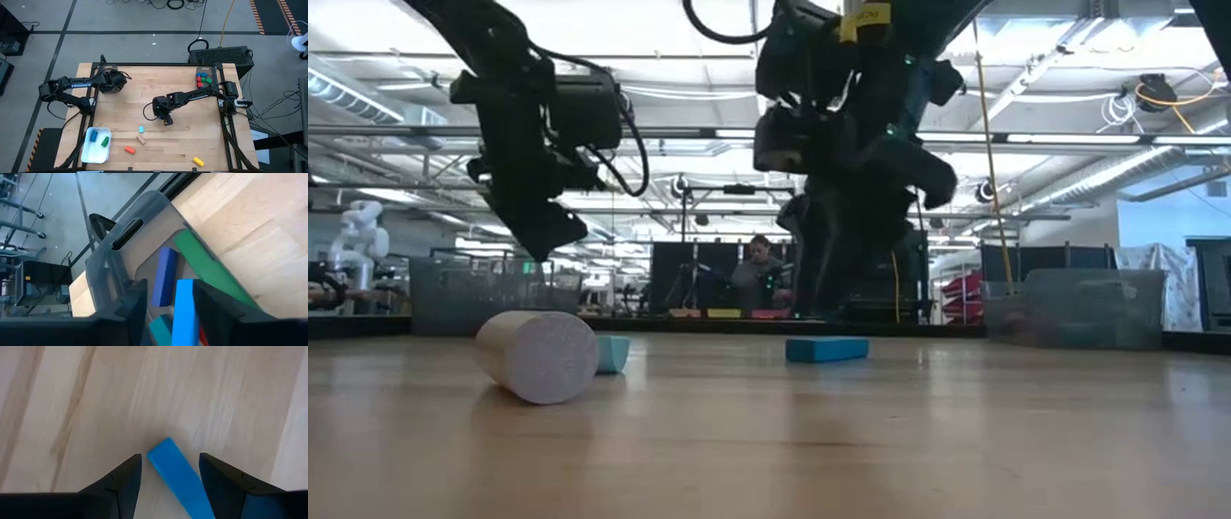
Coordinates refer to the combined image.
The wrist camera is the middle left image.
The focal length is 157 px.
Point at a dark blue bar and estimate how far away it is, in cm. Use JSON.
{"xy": [163, 276], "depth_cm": 19.5}
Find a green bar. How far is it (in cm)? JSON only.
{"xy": [207, 269], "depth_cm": 16.7}
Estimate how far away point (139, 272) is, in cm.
25.8
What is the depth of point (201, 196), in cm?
21.5
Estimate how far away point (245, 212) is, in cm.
17.8
